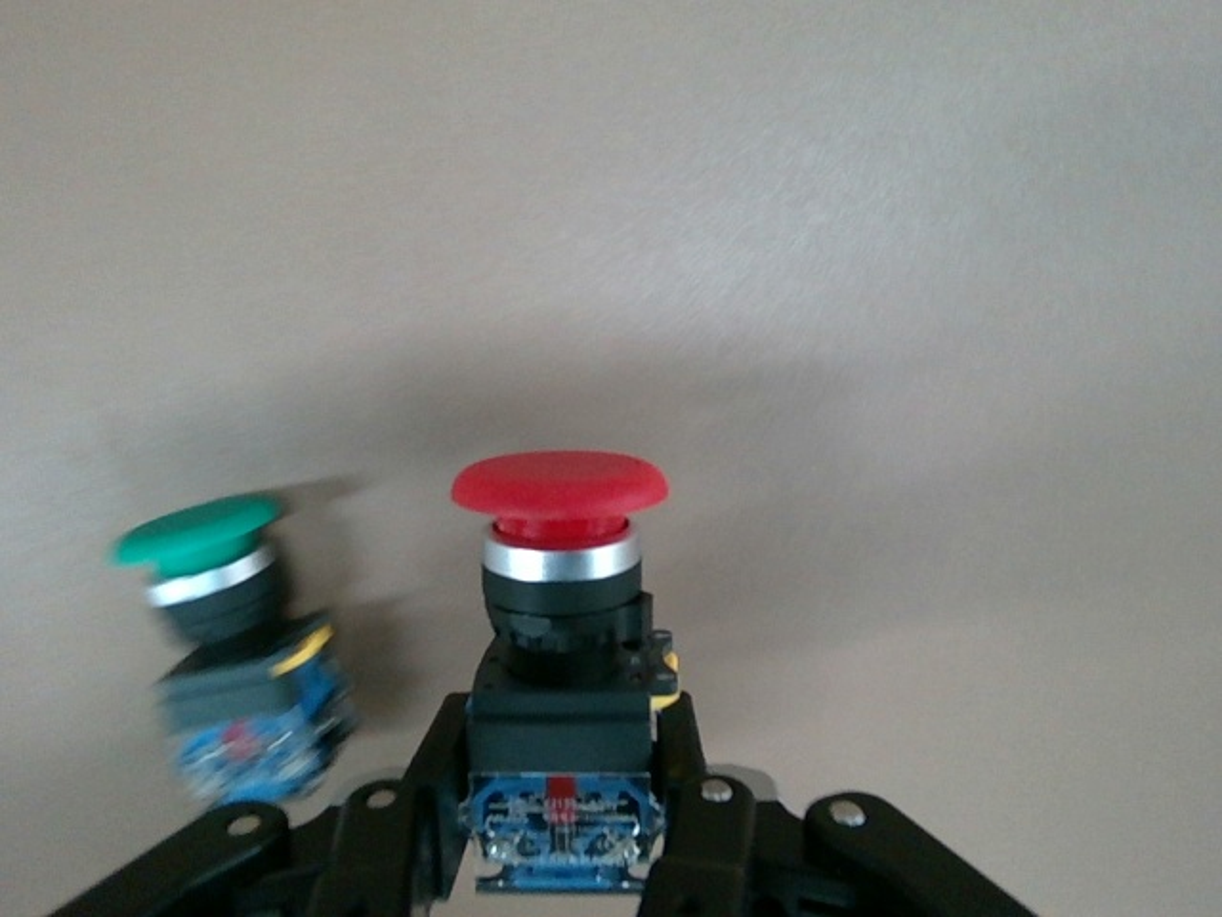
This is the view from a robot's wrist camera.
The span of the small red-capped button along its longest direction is 4 cm.
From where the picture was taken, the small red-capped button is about 13 cm away.
